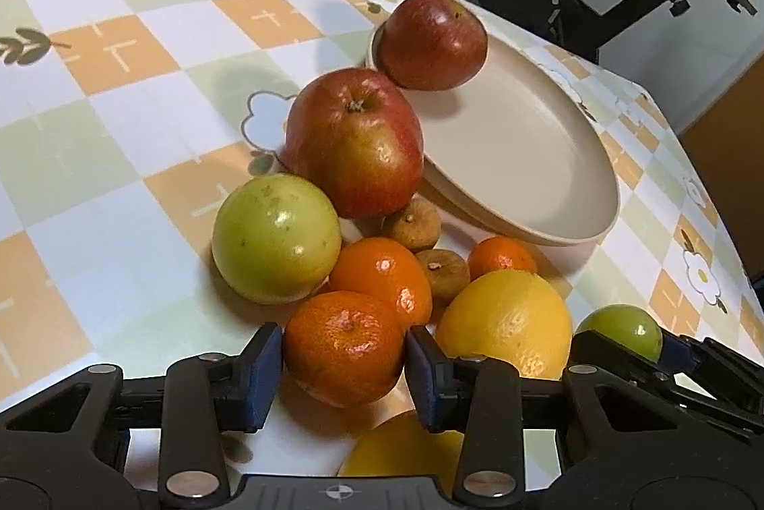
With respect to the picture, does the little orange located at (378,267) head down or up to reach the beige plate located at (513,152)? -> up
If the beige plate located at (513,152) stays put, which way does the red apple located at (352,127) go to reach it, right or left? -> right
Which direction on screen, down or up, brings the green fruit located at (277,239) to the red apple located at (352,127)? -> up
